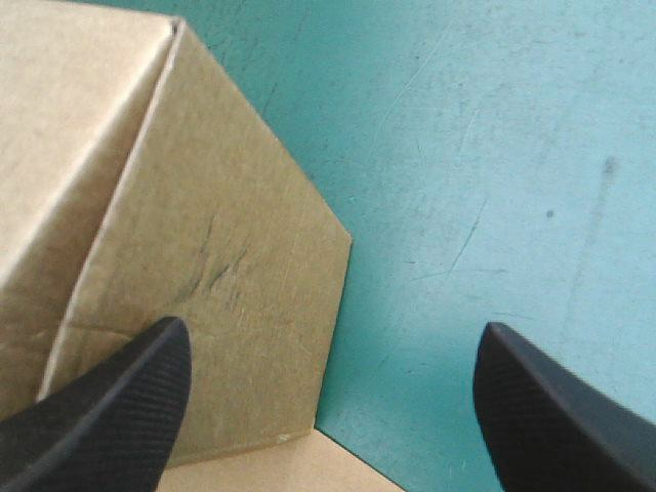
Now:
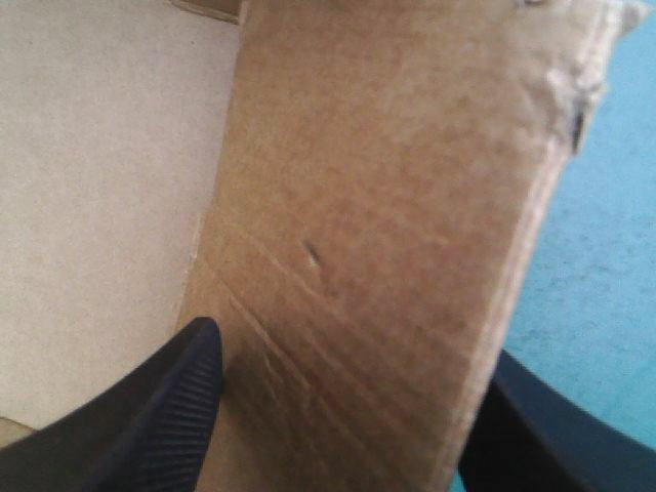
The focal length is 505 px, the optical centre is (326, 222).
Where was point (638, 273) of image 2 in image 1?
[570, 41]
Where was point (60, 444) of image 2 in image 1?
on the gripper
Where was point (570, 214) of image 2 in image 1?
[524, 16]
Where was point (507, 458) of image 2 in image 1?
on the gripper
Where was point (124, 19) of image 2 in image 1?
out of view
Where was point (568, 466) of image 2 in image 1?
on the gripper
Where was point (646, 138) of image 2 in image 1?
out of view
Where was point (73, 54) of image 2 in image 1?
out of view
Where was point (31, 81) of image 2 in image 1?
out of view
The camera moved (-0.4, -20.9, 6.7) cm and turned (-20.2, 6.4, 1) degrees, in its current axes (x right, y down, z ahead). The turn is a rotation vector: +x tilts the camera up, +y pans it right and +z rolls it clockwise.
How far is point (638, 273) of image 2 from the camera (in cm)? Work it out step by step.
In image 1: (570, 41)
Lens distortion: small
With the camera's turn undone = (570, 41) rotated by (20.2, -6.4, -1) degrees = (543, -188)
Shift in y = -188 − 273 = -461 px
Pixels from centre = -188 − 222 = -410 px
Depth = (focal length × move down − pixels from centre × move ahead) ÷ shift = (505 × (-20.9) − (-410) × 6.7) ÷ (-461) = (-10554.5 − (-2747)) ÷ (-461) = -7807.5 ÷ (-461) = 16.9 cm
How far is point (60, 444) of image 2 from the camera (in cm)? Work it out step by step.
In image 1: it moves with the camera, so can't triangulate
Depth ≈ 6.9 cm
